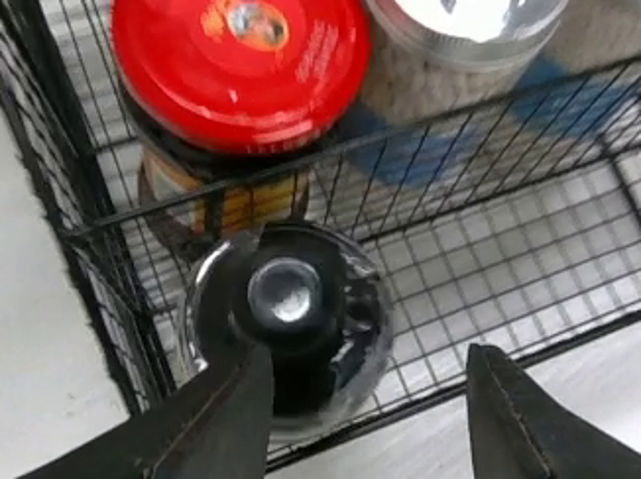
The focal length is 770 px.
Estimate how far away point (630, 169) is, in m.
0.40
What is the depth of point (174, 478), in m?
0.08
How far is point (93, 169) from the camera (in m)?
0.35
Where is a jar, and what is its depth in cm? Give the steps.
Position in the image: (242, 46)
Edges: (128, 102), (365, 58)
Apparent span = sqrt((365 - 128)^2 + (102 - 58)^2) = 241 px
True span: about 6.2 cm
Distance from the camera = focal length * true span / apparent span = 770 * 6.2 / 241 = 19.8 cm
